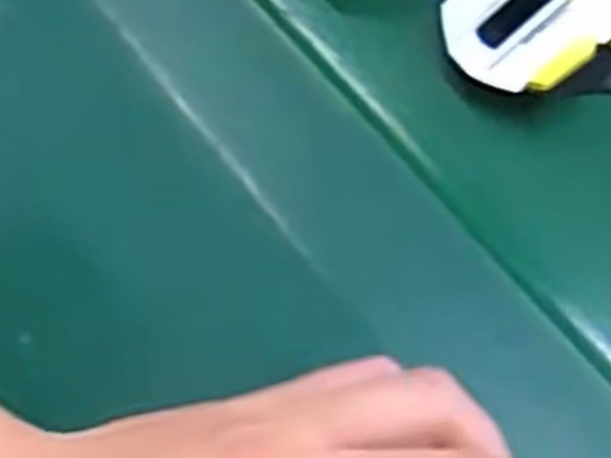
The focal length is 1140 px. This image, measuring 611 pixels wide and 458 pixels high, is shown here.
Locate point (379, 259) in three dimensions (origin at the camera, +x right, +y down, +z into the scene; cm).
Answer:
(2.6, 1.1, 40.0)

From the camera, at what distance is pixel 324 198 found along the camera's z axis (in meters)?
0.42

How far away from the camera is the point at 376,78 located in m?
0.43

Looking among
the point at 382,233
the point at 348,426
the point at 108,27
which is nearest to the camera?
the point at 348,426

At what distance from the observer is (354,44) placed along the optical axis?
17.49 inches

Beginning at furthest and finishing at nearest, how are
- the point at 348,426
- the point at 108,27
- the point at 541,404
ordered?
1. the point at 108,27
2. the point at 541,404
3. the point at 348,426

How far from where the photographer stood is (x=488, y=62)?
15.96 inches

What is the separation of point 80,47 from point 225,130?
0.217ft

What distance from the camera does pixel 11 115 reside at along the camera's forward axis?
0.44 meters

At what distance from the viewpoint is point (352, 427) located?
0.27 metres

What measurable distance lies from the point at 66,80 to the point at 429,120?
0.14 m

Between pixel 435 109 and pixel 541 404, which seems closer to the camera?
pixel 541 404

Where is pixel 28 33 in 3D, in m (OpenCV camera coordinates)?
(-0.105, -0.075, 0.449)

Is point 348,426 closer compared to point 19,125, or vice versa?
point 348,426

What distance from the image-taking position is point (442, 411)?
0.28 meters

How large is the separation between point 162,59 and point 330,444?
8.71 inches

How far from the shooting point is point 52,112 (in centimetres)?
43.9

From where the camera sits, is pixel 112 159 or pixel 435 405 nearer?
pixel 435 405

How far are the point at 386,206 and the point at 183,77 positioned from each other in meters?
0.10

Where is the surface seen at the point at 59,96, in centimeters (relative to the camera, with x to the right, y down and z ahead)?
(-9.2, -5.0, 44.2)

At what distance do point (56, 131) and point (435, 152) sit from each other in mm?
141

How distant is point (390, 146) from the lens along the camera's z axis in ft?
1.37
